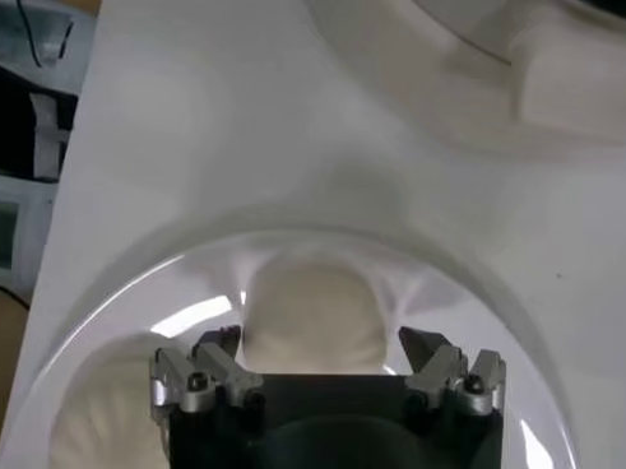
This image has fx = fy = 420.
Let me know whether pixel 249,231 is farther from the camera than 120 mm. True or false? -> True
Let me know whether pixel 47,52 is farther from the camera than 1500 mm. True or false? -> False
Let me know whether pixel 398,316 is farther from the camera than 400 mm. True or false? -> False
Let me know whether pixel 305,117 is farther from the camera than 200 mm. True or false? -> True
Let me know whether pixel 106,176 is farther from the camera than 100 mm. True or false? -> True
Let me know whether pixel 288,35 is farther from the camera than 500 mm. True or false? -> False
